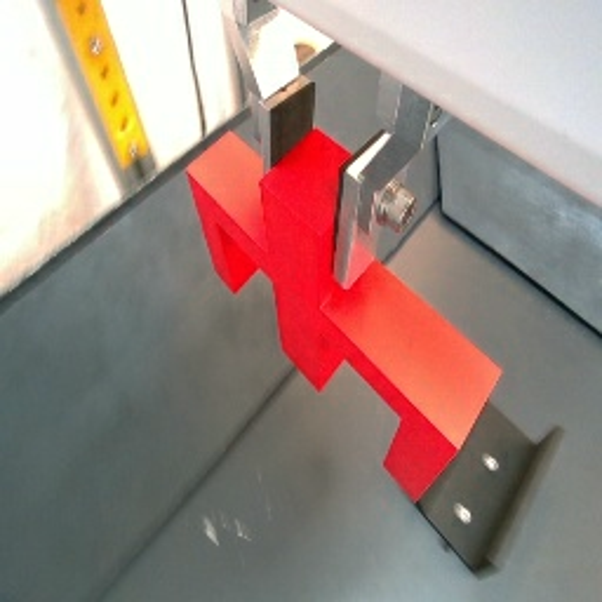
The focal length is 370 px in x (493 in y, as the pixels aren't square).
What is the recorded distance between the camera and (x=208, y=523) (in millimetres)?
359

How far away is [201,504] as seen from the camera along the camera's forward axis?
0.37 metres

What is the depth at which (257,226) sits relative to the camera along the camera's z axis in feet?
0.61

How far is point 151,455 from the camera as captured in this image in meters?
0.35

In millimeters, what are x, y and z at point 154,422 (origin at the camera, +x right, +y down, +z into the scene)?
(-134, 85, 351)

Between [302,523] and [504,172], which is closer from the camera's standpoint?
[302,523]

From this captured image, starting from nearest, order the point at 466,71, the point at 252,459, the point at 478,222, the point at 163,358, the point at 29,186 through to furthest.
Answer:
the point at 466,71 → the point at 163,358 → the point at 252,459 → the point at 29,186 → the point at 478,222

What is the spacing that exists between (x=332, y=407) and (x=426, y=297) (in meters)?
0.17

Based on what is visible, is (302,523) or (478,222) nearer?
(302,523)

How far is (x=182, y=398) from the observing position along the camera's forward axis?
36.2cm

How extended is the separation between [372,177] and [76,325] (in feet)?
0.98

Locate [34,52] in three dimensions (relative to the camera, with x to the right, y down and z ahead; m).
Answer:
(-0.263, -0.191, 0.370)

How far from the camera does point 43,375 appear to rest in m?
0.31

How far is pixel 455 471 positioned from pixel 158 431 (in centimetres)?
29.1

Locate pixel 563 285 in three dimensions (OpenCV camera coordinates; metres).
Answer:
(0.326, -0.016, 0.441)

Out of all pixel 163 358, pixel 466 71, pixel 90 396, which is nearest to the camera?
pixel 466 71

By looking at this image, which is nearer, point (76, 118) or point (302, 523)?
point (302, 523)

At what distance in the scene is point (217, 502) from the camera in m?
0.37

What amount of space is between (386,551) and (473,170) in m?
0.38

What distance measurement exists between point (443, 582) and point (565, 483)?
147 mm

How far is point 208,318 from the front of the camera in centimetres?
37.5

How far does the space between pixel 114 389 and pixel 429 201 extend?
44.3 cm

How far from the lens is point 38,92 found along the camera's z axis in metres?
0.39
